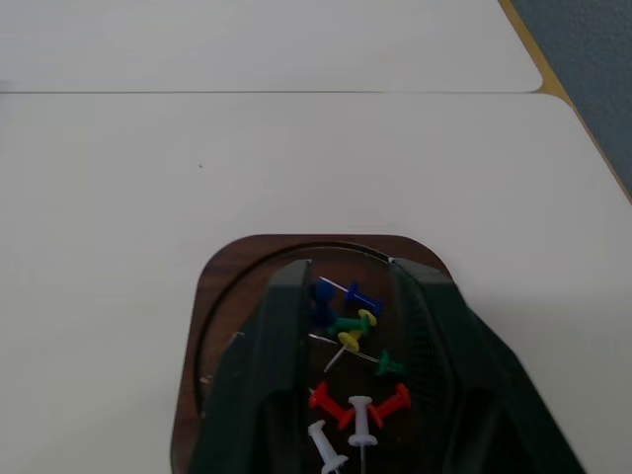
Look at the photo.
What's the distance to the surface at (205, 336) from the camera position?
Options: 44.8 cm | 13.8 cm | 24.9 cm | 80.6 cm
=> 13.8 cm
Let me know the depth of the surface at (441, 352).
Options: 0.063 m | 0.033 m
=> 0.063 m
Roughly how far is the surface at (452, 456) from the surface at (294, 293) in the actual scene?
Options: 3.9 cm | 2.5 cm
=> 3.9 cm
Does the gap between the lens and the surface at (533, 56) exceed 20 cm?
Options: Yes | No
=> Yes
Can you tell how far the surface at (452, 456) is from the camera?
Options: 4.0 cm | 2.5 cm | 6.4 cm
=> 6.4 cm
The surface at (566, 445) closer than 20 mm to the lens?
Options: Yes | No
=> No
